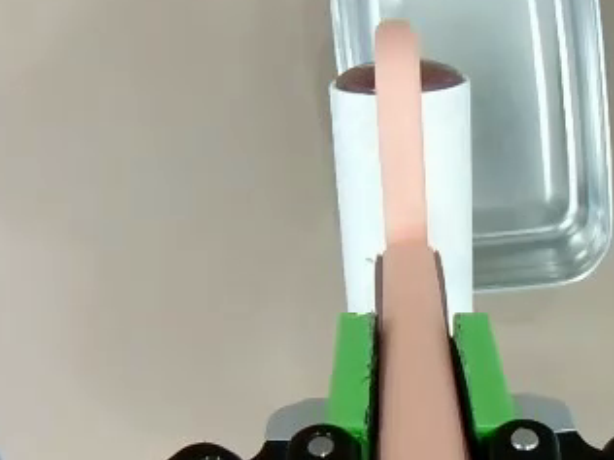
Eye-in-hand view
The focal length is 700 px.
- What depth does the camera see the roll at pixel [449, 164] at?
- 19.6 centimetres
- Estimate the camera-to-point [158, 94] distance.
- 42.0 centimetres
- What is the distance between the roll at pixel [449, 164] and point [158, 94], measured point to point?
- 26.7 centimetres
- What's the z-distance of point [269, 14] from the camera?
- 39.0 centimetres
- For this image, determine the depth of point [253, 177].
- 42.1 centimetres
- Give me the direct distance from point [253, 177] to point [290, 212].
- 3.0 centimetres
